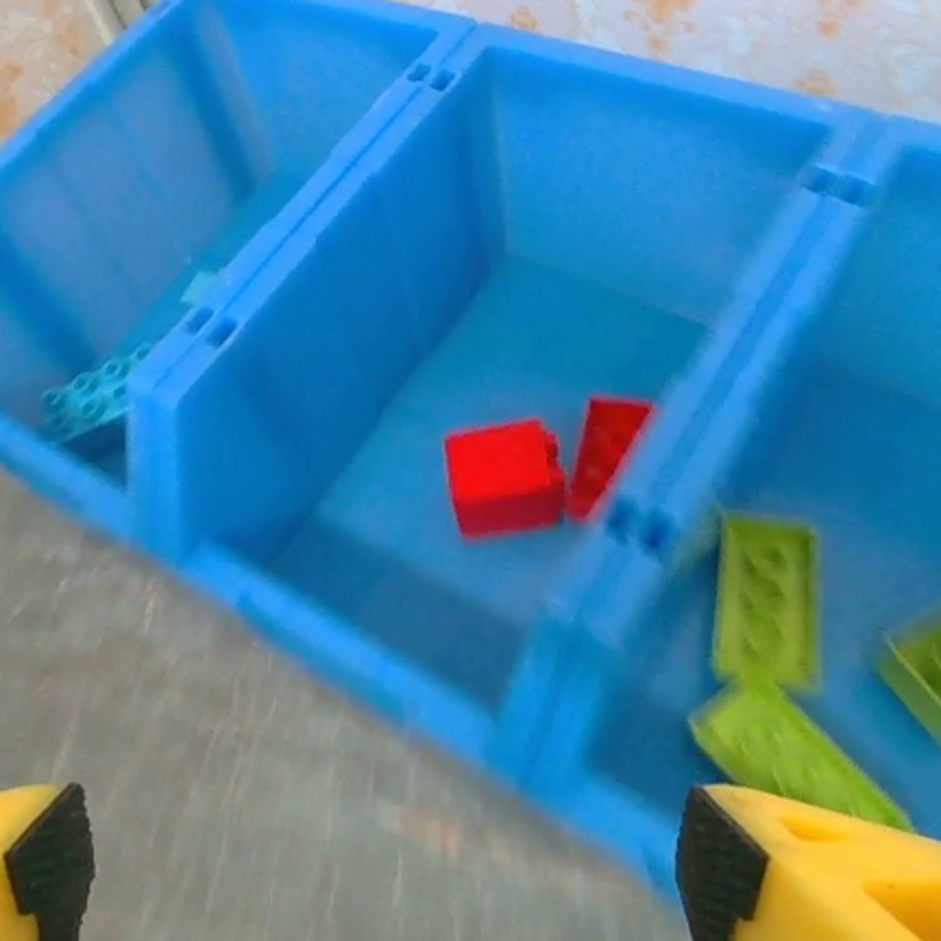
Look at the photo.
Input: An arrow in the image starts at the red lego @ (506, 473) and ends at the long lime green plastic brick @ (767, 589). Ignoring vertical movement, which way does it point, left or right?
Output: Right.
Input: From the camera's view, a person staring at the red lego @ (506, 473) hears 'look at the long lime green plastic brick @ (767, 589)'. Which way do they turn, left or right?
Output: Right.
